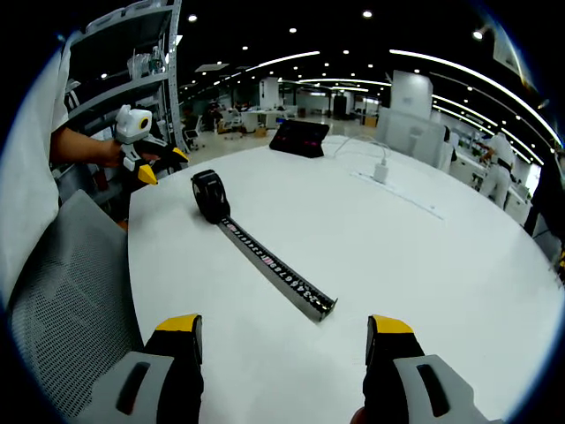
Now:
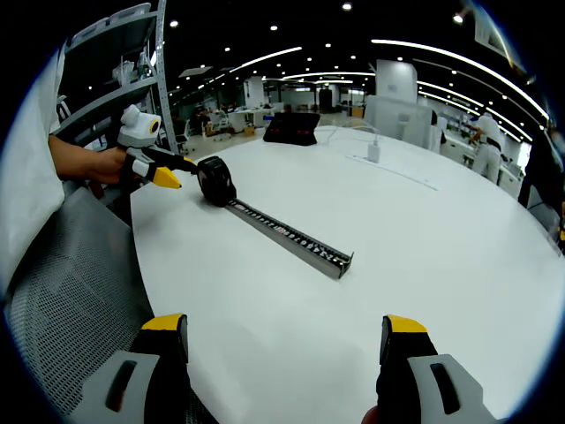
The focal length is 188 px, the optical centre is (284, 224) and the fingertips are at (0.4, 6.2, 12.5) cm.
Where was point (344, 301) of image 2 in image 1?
[321, 346]
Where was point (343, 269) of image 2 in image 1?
[324, 314]
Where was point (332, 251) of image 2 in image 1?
[316, 292]
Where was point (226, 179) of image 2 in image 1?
[220, 196]
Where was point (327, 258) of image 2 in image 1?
[310, 299]
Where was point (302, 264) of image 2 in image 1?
[284, 301]
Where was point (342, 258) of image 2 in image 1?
[325, 302]
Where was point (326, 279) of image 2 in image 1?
[307, 321]
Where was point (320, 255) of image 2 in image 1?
[304, 296]
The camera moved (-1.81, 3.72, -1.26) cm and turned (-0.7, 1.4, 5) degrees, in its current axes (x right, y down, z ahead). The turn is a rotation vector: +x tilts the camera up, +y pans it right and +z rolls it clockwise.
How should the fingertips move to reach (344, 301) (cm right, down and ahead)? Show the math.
In image 1: (321, 346)
Lens distortion: too large to triangulate
Depth by eye: about 16.8 cm
Right of the camera: about 6.0 cm
Down from the camera: about 7.6 cm
Offset = (right, down, depth) - fingertips = (6.0, 7.6, 16.8) - (0.4, 6.2, 12.5) = (5.6, 1.4, 4.3) cm
Between the fingers? no
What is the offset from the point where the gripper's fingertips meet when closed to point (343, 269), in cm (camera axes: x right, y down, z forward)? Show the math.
In image 1: (324, 314)
Lens distortion: too large to triangulate
Depth by eye: about 18.9 cm
Right of the camera: about 6.3 cm
Down from the camera: about 4.8 cm
Offset = (right, down, depth) - fingertips = (6.3, 4.8, 18.9) - (0.4, 6.2, 12.5) = (5.9, -1.4, 6.4) cm
Between the fingers? no
